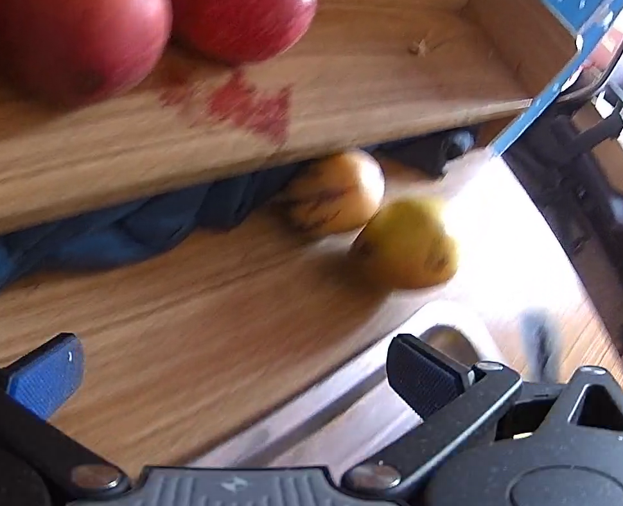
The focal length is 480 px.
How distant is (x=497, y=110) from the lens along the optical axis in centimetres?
32.5

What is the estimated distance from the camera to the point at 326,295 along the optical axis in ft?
0.853

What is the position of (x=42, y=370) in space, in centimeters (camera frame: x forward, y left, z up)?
(9.8, 6.3, -2.9)

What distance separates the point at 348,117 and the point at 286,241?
0.076 m

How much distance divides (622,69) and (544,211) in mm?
643

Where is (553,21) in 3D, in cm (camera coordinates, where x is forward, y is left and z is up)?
(31.9, -20.5, 18.0)

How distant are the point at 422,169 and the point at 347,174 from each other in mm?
126

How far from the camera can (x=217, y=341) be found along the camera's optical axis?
21.9cm

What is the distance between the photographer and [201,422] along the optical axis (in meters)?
0.197

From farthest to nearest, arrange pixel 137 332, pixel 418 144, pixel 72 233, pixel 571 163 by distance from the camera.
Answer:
pixel 571 163 → pixel 418 144 → pixel 137 332 → pixel 72 233

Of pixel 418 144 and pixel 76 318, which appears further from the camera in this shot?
pixel 418 144

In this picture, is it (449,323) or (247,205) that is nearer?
(247,205)

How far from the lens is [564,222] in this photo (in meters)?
1.654

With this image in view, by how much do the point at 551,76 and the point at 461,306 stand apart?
0.679 ft

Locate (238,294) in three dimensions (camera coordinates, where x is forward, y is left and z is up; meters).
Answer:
(0.236, 0.036, -0.021)

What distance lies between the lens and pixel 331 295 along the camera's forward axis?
261 millimetres

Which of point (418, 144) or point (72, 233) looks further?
point (418, 144)

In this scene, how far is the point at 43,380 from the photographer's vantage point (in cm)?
9.8

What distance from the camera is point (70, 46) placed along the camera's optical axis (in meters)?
0.129

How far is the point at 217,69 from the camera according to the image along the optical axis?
205 mm

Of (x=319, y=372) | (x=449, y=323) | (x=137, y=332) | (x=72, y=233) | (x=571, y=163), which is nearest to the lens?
(x=72, y=233)

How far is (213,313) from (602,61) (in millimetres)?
2265

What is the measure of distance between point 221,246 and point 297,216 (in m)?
0.044
